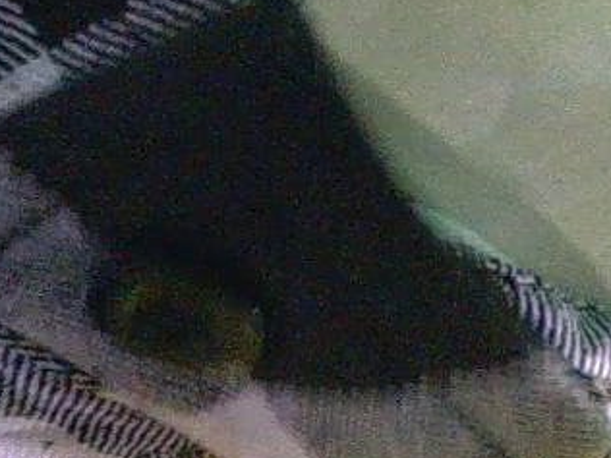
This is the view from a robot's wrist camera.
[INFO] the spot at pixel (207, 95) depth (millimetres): 69
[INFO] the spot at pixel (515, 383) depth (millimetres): 74
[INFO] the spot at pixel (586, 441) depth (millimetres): 78
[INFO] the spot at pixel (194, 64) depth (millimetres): 68
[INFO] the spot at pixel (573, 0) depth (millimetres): 70
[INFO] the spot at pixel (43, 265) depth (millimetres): 77
